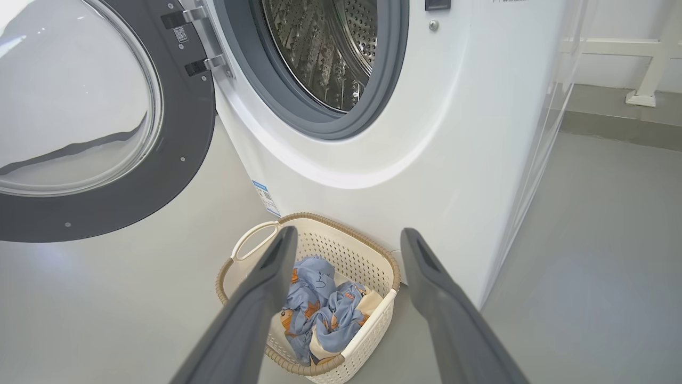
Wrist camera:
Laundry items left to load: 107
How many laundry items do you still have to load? I still have 107 laundry items to load.
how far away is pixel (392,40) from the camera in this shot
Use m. 0.252 m
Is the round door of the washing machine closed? No, the round door is standing open.
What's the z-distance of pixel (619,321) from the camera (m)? 0.390 m
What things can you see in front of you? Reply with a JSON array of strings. ["white washing machine", "open round door", "metal drum", "cream laundry basket", "blue and orange fabric", "gripper fingers", "grey floor"]
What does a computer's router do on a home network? Directs data between devices and the internet
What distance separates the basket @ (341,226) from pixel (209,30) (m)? 0.401 m
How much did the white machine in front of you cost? I can't tell its price from the photo.
